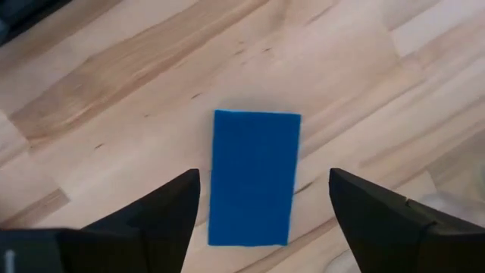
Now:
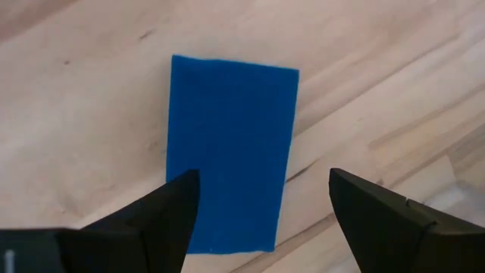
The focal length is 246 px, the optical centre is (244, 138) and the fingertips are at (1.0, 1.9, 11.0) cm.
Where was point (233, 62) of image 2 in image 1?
[256, 112]
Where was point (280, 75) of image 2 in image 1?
[287, 118]
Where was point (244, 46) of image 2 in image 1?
[263, 100]
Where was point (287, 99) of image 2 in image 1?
[293, 135]
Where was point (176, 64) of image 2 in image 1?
[218, 116]
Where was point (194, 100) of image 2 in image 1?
[229, 140]
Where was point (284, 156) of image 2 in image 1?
[293, 175]
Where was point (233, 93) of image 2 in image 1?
[256, 134]
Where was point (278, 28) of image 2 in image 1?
[286, 85]
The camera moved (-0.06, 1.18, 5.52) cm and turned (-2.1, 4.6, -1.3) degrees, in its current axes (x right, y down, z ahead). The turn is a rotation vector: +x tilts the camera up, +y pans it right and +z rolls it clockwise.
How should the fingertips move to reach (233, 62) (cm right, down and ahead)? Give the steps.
Match in image 1: (256, 112)
Lens distortion: small
Corrected for the turn = (256, 112) rotated by (2.1, -4.6, 1.3) degrees = (237, 103)
Shift in y = 103 - 62 = 41 px
Pixels from centre = 103 - 138 = -35 px
Depth = (focal length * move down - pixels from centre * move ahead) / shift = (246 * 1.18 - (-35) * 5.52) / 41 = (290.28 - (-193.2)) / 41 = 483.48 / 41 = 11.8 cm
Right of the camera = (x - centre x) * depth / focal length = (233 - 244) * 11.8 / 246 = -0.5 cm
Down from the camera = (y - centre y) * depth / focal length = (62 - 138) * 11.8 / 246 = -3.6 cm
Offset = (right, down, depth) - fingertips = (-0.5, -3.6, 11.8) - (1.0, 1.9, 11.0) = (-1.5, -5.5, 0.8) cm
Is that point where the fingertips would close? no
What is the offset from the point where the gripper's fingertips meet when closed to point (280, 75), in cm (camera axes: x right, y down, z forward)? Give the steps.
Match in image 1: (287, 118)
Lens distortion: small
Corrected for the turn = (287, 118) rotated by (2.1, -4.6, 1.3) degrees = (268, 110)
Shift in y = 110 - 75 = 35 px
Pixels from centre = 110 - 138 = -28 px
Depth = (focal length * move down - pixels from centre * move ahead) / shift = (246 * 1.18 - (-28) * 5.52) / 35 = (290.28 - (-154.56)) / 35 = 444.84 / 35 = 12.7 cm
Right of the camera = (x - centre x) * depth / focal length = (280 - 244) * 12.7 / 246 = 1.9 cm
Down from the camera = (y - centre y) * depth / focal length = (75 - 138) * 12.7 / 246 = -3.3 cm
Offset = (right, down, depth) - fingertips = (1.9, -3.3, 12.7) - (1.0, 1.9, 11.0) = (0.9, -5.2, 1.7) cm
Is that point where the fingertips would close? no
